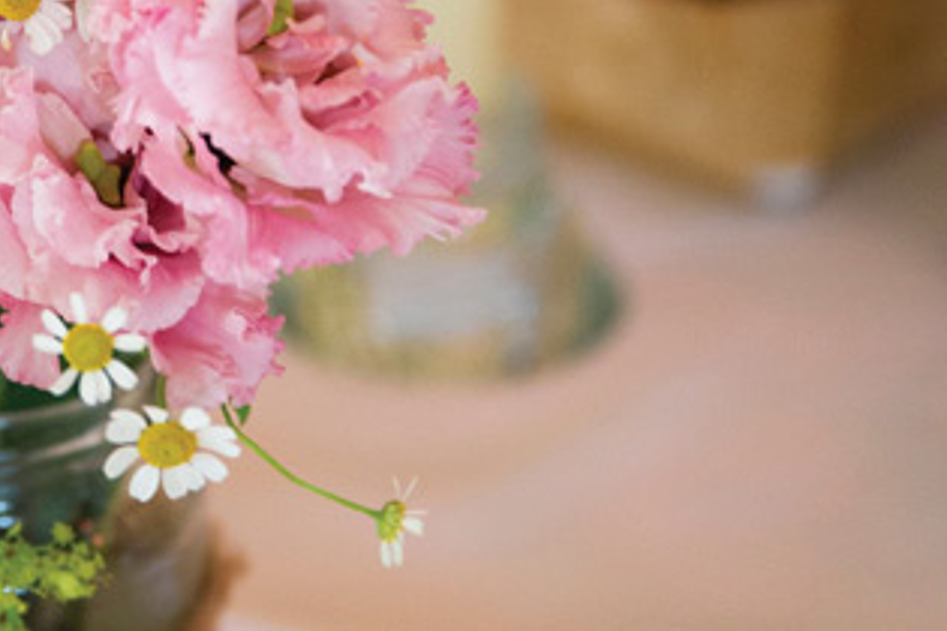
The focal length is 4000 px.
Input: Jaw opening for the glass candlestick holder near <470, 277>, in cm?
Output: 7
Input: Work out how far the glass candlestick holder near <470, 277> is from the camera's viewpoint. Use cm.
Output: 92
